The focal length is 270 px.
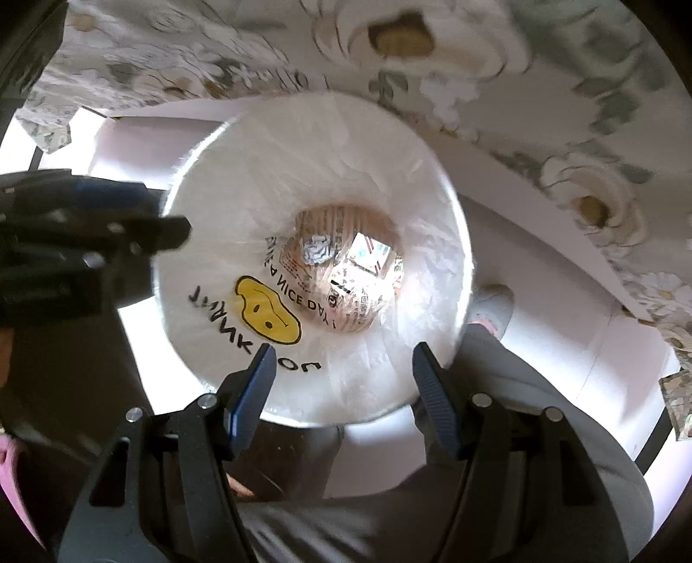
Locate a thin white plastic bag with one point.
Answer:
(389, 182)

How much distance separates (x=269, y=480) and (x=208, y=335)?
0.555ft

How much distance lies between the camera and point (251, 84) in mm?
168

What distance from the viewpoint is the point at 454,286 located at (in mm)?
166

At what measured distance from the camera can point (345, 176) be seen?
30.0 cm

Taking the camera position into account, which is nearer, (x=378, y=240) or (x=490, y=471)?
(x=490, y=471)

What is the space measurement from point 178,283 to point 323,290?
25.9 cm

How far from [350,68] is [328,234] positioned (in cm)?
33.9

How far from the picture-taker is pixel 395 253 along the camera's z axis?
1.376 ft

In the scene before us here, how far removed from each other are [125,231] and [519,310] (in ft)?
1.700

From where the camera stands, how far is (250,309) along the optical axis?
0.304 m

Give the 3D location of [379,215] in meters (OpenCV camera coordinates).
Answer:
(0.056, -0.104, 0.388)

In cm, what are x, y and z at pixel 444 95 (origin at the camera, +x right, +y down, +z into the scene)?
(4.7, -8.8, 9.4)

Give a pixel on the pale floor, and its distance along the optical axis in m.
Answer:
(562, 303), 0.382 m

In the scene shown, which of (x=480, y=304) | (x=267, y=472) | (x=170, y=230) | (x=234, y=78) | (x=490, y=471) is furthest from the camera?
(x=480, y=304)

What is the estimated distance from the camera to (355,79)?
0.391 ft

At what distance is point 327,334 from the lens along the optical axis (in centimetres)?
37.5

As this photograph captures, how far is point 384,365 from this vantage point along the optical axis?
0.226m

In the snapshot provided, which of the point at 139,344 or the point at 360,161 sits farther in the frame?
the point at 139,344
